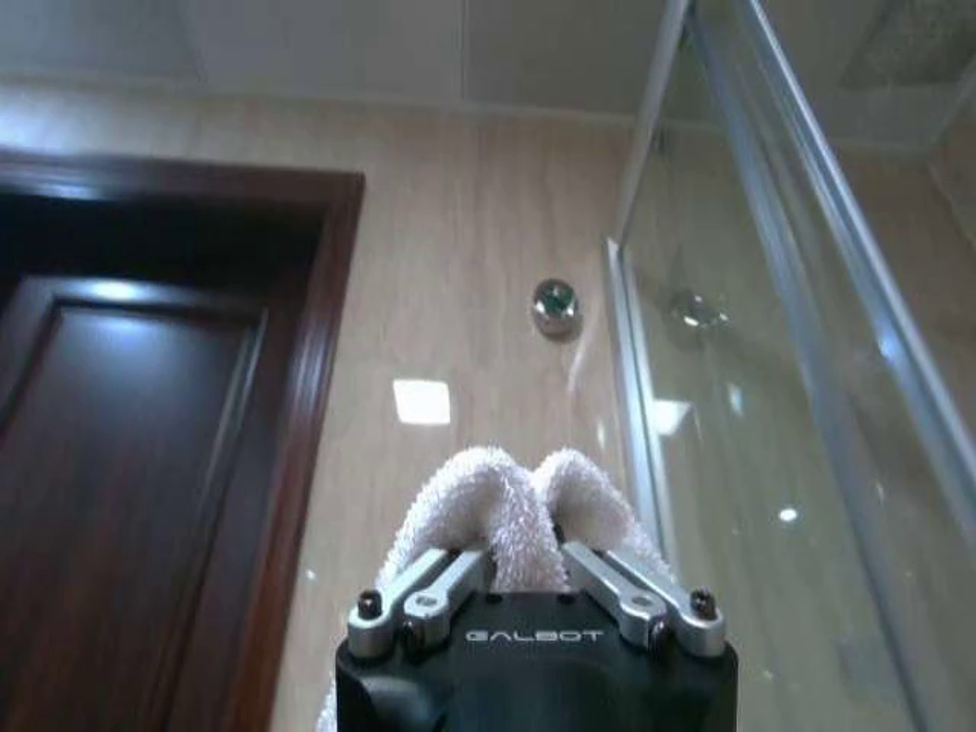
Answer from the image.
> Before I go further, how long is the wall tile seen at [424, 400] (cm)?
about 9.6 cm
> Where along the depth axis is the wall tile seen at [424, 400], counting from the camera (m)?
about 0.848 m
